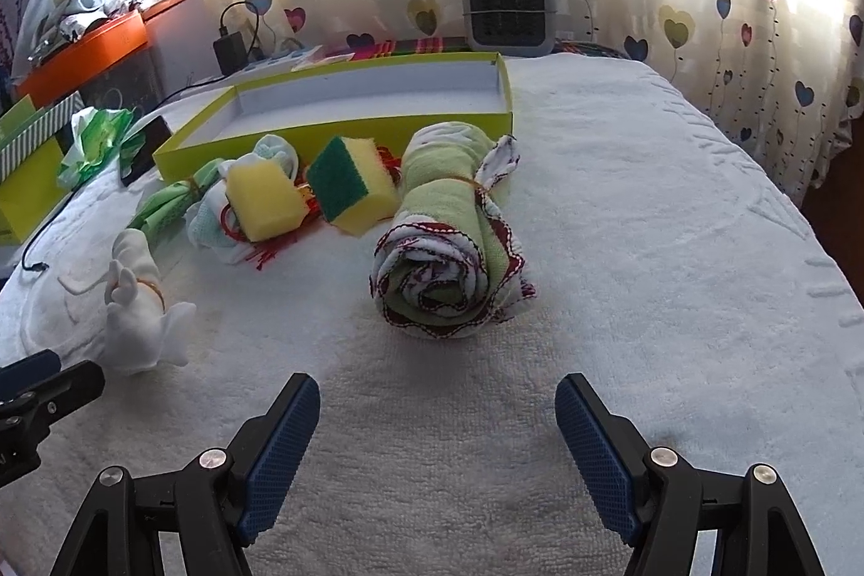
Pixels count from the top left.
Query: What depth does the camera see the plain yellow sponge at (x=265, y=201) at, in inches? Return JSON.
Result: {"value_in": 6.7}
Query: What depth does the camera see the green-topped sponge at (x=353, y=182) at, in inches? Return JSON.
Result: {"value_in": 6.6}
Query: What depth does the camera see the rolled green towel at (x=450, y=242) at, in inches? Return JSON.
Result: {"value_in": 4.8}
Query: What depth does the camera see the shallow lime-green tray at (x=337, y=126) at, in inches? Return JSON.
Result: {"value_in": 8.6}
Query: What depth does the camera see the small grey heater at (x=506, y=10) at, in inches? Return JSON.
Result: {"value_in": 15.3}
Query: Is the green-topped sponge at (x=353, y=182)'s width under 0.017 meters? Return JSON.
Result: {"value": false}
